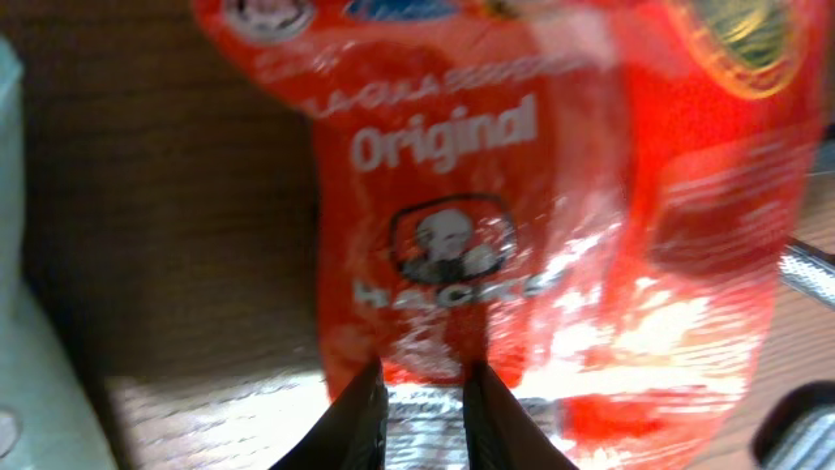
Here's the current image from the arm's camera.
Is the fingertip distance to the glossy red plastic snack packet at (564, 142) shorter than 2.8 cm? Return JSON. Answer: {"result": false}
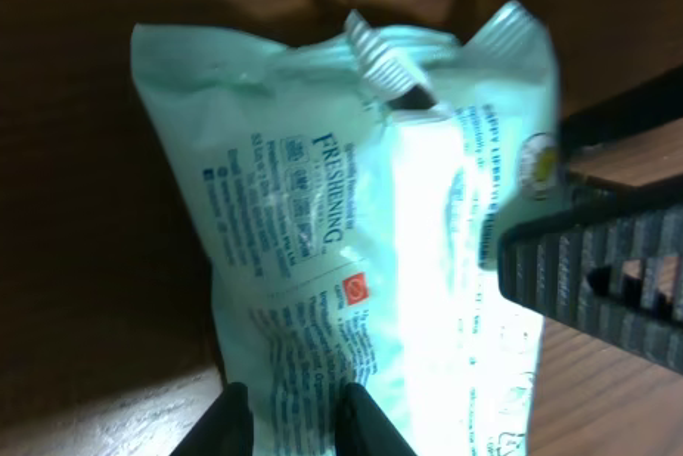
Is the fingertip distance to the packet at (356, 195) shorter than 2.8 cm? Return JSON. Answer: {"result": false}
